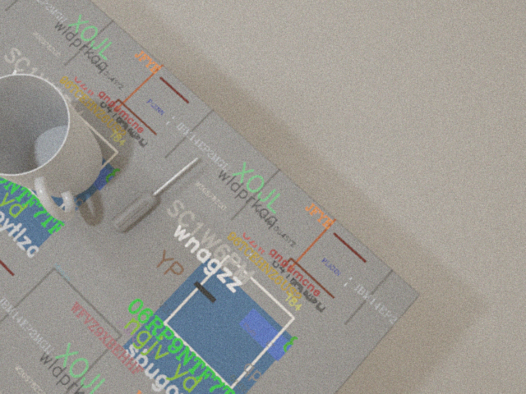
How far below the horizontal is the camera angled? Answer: 78 deg
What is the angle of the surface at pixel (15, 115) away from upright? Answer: 3 deg
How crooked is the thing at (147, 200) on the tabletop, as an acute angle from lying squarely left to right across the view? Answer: 42 deg
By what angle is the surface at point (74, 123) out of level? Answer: 89 deg
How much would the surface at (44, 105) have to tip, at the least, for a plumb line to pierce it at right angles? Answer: 87 deg
